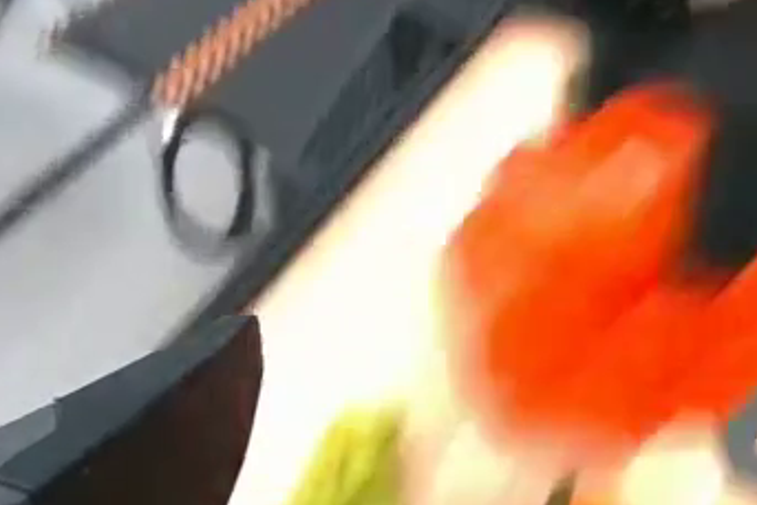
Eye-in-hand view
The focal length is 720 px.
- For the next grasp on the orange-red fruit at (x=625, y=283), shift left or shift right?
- right
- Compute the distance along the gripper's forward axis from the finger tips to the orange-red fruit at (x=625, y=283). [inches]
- roughly 1.0 inches
